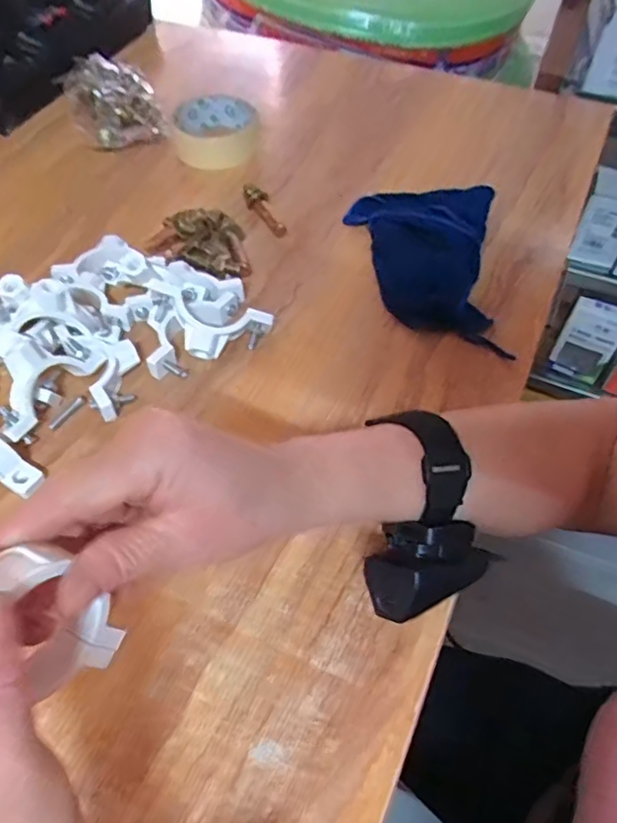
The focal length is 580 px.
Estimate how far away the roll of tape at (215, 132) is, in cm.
58.4
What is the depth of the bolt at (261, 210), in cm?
51.3
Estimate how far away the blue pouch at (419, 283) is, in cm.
47.1
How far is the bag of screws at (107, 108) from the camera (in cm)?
58.9
